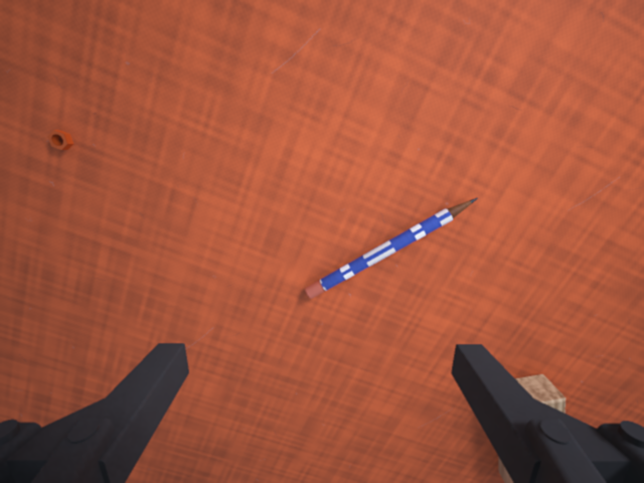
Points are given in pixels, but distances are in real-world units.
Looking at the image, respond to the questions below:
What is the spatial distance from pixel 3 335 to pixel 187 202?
17.7 cm

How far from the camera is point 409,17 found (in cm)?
15.9

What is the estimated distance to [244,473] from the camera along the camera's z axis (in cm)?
26.8

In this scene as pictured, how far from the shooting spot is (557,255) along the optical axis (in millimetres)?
203

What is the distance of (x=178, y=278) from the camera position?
20.6cm

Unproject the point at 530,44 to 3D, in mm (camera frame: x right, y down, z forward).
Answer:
(114, -107, 164)

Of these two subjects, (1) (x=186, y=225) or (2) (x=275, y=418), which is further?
(2) (x=275, y=418)

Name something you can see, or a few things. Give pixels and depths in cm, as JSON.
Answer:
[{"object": "pen", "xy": [386, 249], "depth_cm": 19.2}, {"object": "nut", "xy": [56, 142], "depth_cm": 17.5}]

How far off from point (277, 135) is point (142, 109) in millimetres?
78

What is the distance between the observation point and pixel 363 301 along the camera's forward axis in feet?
0.700

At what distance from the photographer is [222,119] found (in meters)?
0.174

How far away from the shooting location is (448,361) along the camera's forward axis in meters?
0.231

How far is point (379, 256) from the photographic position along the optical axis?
0.193 meters

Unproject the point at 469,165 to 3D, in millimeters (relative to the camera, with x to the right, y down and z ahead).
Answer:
(90, -46, 184)

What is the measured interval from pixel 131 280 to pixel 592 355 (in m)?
0.344

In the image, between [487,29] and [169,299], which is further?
[169,299]

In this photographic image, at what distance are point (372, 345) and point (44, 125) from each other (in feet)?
0.825

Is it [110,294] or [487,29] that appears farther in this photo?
[110,294]
